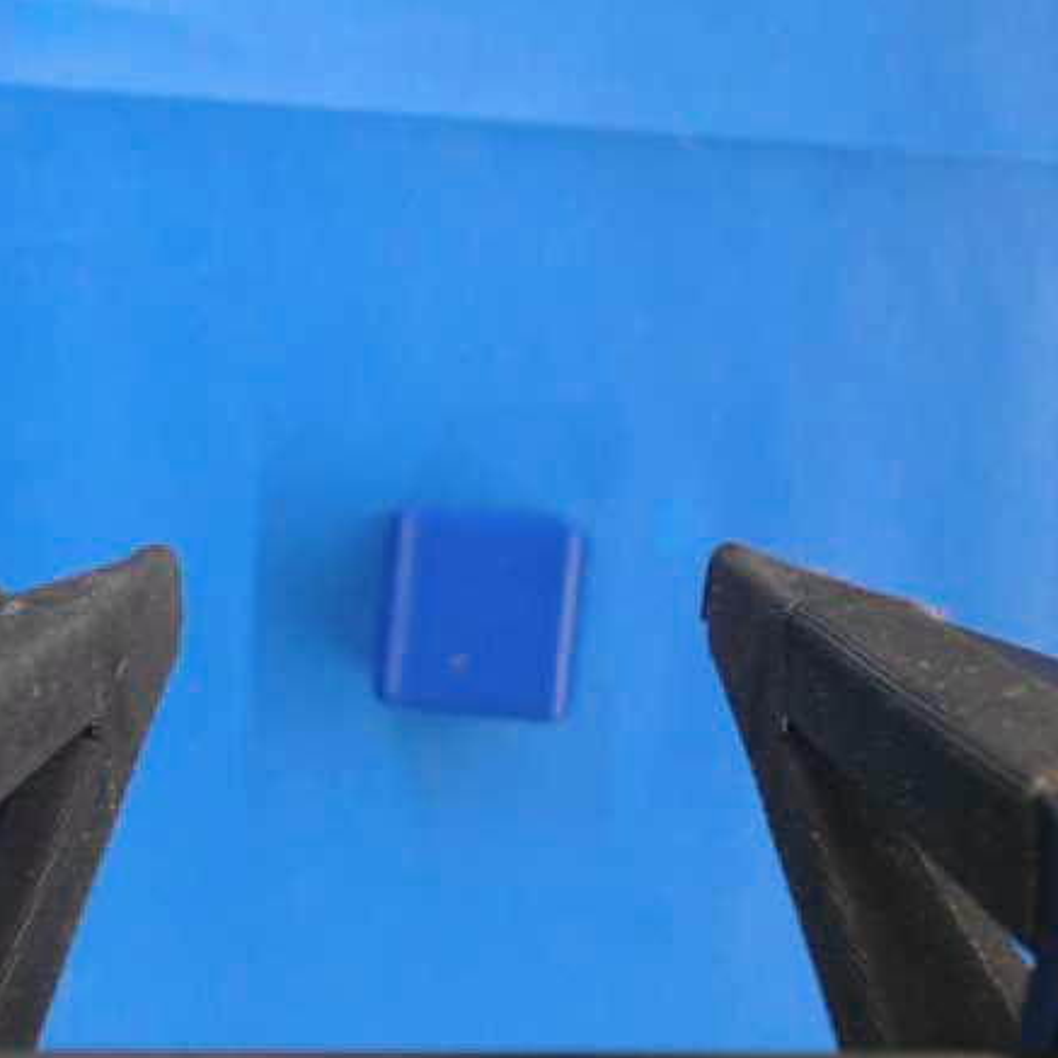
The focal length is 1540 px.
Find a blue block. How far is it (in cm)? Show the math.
Position in the image: (483, 613)
Opposite edges: (470, 714), (487, 509)
Apparent span = sqrt((487 - 470)**2 + (714 - 509)**2) = 206 px
Real span ~ 4.1 cm
Distance = focal length * real span / apparent span = 1540 * 4.1 / 206 = 30.7 cm
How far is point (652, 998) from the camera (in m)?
0.35
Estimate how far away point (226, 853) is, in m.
0.34
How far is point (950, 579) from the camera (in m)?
0.35
